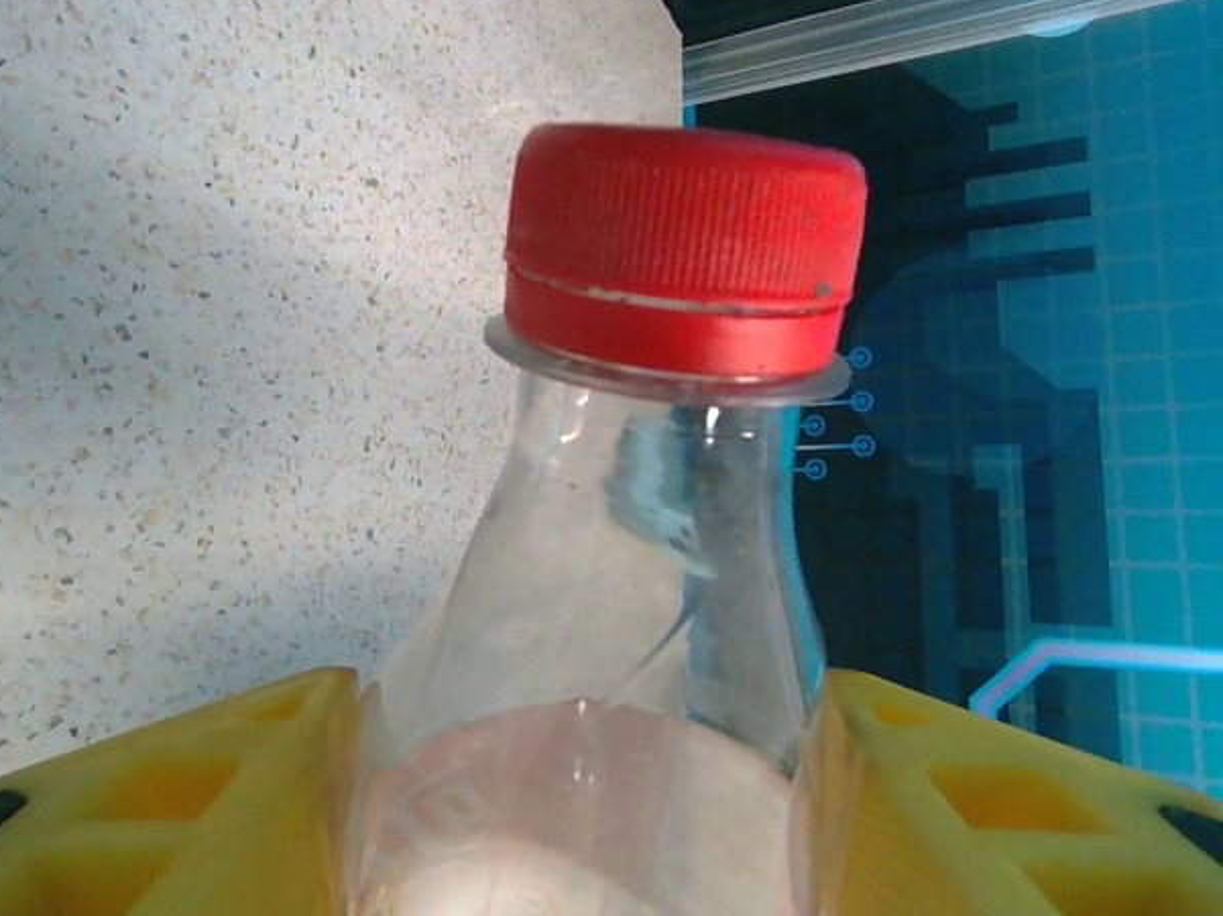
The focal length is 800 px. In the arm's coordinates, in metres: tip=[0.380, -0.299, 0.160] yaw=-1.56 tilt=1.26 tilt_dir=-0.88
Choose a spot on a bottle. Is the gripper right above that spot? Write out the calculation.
Bottle: at (593, 727)
Spot straight below the gripper: (582, 717)
Error right in the picture ≈ -0.017 m
Error up in the picture ≈ 0.002 m
Picture right, in the arm's axes = (cos(yaw), sin(yaw)) = (cos(-1.56), sin(-1.56)) = (0.011, -1.000)
Picture up, in the arm's axes = (-sin(yaw), cos(yaw)) = (1.000, 0.011)
Move = error right * picture right + error up * picture up = -0.017 * (0.011, -1.000) + 0.002 * (1.000, 0.011) = (0.002, 0.017) m
Goal = tip + move = (0.380, -0.299) + (0.002, 0.017) = (0.382, -0.282) m
Length of the move = sqrt(0.002^2 + 0.017^2) = 0.017 m
Lined up (within 0.02 m)? 0.017 < 0.02, so yes
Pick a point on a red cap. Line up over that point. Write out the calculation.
Red cap: at (696, 253)
Spot straight below the gripper: (582, 717)
Error right in the picture ≈ -0.033 m (as if seen from straight overhead; perspective puts the point's pixel right of the landing spot)
Error up in the picture ≈ 0.041 m
Picture right, in the arm's axes = (cos(yaw), sin(yaw)) = (cos(-1.56), sin(-1.56)) = (0.011, -1.000)
Picture up, in the arm's axes = (-sin(yaw), cos(yaw)) = (1.000, 0.011)
Move = error right * picture right + error up * picture up = -0.033 * (0.011, -1.000) + 0.041 * (1.000, 0.011) = (0.041, 0.033) m
Goal = tip + move = (0.380, -0.299) + (0.041, 0.033) = (0.421, -0.266) m
Length of the move = sqrt(0.041^2 + 0.033^2) = 0.053 m
Already lined up (within 0.02 m)? 0.053 >= 0.02, so no
